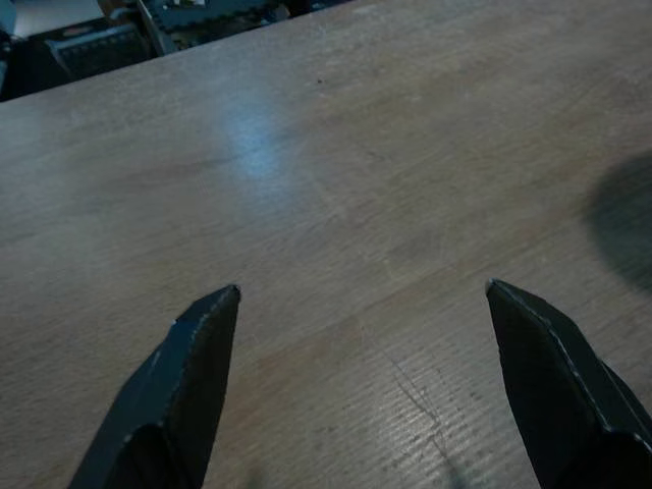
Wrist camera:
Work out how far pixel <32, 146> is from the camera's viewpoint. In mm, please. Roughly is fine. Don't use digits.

three hundred sixteen millimetres

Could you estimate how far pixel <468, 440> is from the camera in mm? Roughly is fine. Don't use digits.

one hundred forty-one millimetres

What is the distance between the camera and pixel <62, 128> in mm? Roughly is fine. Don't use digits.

three hundred twenty-eight millimetres

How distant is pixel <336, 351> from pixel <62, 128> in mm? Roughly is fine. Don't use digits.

two hundred ninety-eight millimetres

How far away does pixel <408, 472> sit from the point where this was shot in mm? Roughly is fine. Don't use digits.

one hundred thirty-six millimetres

